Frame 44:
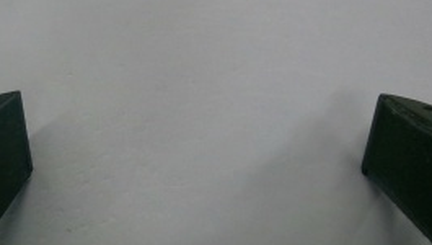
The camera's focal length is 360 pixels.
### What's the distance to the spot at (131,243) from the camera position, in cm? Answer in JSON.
{"value_cm": 8.8}

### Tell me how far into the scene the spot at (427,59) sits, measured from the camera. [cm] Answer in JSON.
{"value_cm": 12.4}

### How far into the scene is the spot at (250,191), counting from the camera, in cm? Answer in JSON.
{"value_cm": 9.8}

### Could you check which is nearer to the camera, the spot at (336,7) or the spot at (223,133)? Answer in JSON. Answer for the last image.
{"value": "spot at (223,133)"}

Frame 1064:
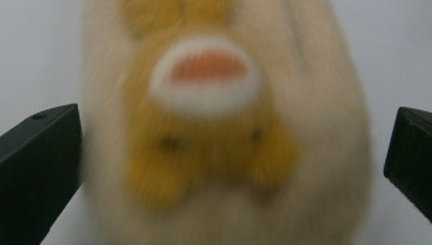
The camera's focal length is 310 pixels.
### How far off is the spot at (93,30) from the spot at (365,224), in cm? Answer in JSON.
{"value_cm": 12.8}

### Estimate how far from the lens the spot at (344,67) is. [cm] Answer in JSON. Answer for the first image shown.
{"value_cm": 11.8}

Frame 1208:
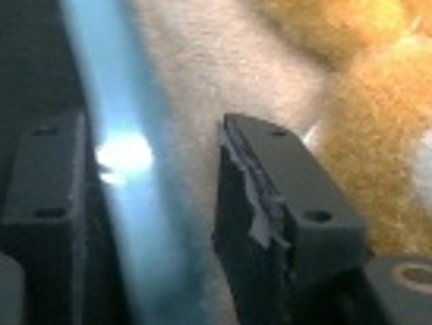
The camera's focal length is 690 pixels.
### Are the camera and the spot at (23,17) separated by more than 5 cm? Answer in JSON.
{"value": true}

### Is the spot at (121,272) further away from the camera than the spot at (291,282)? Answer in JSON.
{"value": true}

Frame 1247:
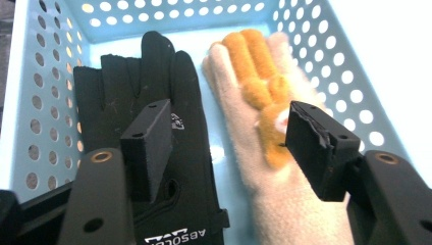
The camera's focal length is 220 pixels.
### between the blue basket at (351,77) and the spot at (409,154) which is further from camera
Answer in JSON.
{"value": "blue basket at (351,77)"}

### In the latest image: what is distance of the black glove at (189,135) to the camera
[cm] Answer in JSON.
{"value_cm": 16.5}

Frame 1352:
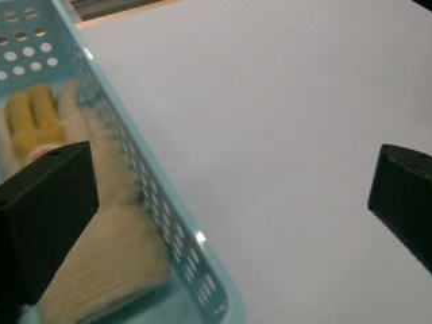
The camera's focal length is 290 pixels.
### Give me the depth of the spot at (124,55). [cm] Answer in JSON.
{"value_cm": 32.9}

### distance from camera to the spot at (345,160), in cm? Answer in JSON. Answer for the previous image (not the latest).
{"value_cm": 7.6}

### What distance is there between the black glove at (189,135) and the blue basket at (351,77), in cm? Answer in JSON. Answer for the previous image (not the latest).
{"value_cm": 12.1}

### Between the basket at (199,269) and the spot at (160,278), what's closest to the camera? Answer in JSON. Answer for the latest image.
{"value": "basket at (199,269)"}

